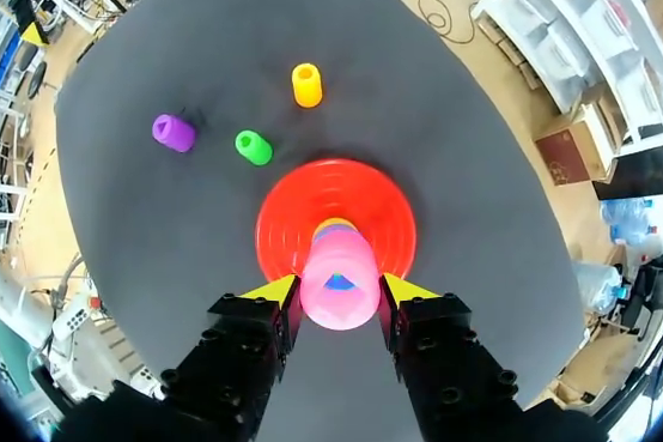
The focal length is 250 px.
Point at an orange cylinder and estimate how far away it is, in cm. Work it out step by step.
Position in the image: (305, 85)
Endpoints: (293, 87), (322, 83)
Size in the image = sqrt((322 - 293)**2 + (87 - 83)**2) = 29 px
Real size ~ 3.0 cm
Depth = focal length * real size / size in the image = 250 * 3.0 / 29 = 25.9 cm
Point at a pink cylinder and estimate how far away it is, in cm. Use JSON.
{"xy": [340, 284], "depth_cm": 11.3}
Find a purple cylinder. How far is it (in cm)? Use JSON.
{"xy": [172, 133], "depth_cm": 22.6}
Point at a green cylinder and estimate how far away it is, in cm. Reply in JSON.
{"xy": [253, 146], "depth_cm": 22.8}
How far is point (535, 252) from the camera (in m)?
0.290
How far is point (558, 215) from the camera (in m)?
1.107
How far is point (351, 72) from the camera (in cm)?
29.4
